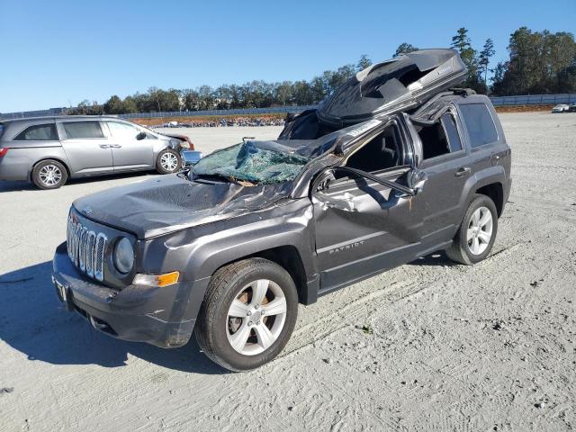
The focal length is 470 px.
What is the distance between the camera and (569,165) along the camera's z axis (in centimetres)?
1141

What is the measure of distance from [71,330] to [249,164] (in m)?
2.07

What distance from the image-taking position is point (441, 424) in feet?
8.87

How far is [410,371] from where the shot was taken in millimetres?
3238

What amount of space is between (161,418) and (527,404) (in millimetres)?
2228

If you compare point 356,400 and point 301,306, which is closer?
point 356,400

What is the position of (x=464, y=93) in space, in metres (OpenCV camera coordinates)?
(2.01, -1.39, 5.32)

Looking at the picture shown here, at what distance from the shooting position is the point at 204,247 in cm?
299

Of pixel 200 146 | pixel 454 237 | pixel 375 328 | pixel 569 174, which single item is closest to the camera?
pixel 375 328

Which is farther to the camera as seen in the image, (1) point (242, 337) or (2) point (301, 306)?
(2) point (301, 306)

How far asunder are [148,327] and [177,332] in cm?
18

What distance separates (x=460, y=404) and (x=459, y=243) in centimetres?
237

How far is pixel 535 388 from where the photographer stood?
3.00 meters

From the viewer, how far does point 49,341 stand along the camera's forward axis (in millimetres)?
3801

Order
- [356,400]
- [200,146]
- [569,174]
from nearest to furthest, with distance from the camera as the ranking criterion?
[356,400] < [569,174] < [200,146]

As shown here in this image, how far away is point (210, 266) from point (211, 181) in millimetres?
1300

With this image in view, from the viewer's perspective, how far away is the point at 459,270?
5.04m

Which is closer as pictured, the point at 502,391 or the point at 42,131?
the point at 502,391

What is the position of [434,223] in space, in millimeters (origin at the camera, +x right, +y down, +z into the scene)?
(1387, 73, 4449)

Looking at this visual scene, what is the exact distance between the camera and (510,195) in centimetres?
839

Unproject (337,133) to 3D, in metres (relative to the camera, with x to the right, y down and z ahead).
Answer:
(0.45, -0.74, 4.21)

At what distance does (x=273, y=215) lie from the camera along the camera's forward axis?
10.9ft

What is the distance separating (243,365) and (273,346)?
0.89 feet
